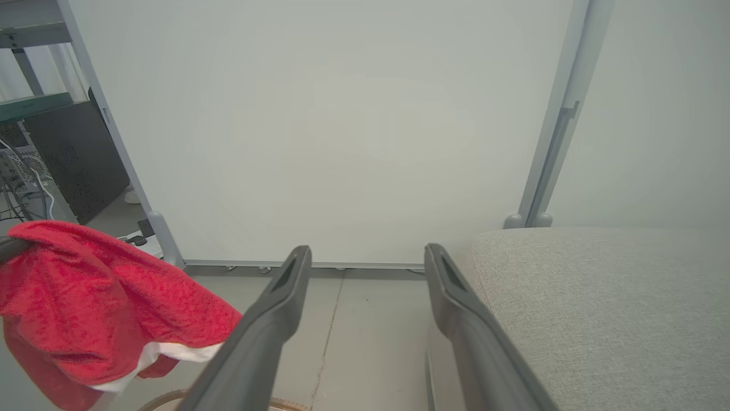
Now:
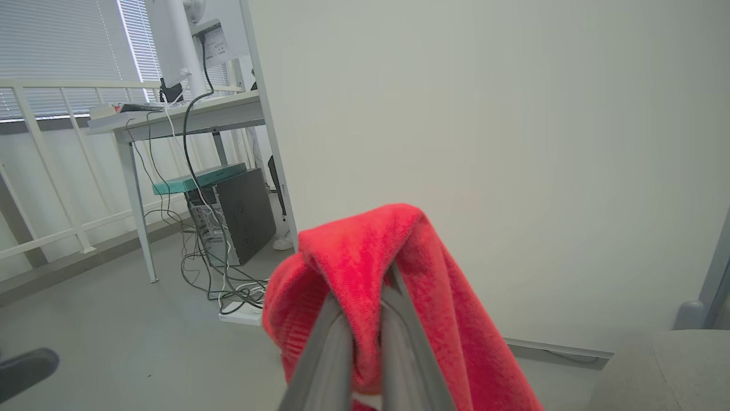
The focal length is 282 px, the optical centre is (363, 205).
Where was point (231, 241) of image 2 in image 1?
[60, 196]
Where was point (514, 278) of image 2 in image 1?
[375, 204]
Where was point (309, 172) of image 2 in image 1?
[139, 92]
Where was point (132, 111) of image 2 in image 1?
out of view
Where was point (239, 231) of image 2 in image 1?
[70, 182]
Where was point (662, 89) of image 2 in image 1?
[495, 18]
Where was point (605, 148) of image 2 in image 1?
[448, 74]
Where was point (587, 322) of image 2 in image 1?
[434, 237]
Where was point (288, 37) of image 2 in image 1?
out of view
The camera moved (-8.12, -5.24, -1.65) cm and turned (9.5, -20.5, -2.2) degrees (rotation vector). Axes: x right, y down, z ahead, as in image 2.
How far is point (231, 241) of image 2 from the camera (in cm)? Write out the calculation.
Match in image 1: (60, 196)
Lens distortion: too large to triangulate
Estimated depth ≈ 139.8 cm
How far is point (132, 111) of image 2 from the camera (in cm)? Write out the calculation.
Match in image 1: out of view, so can't triangulate
Estimated depth ≈ 95.2 cm
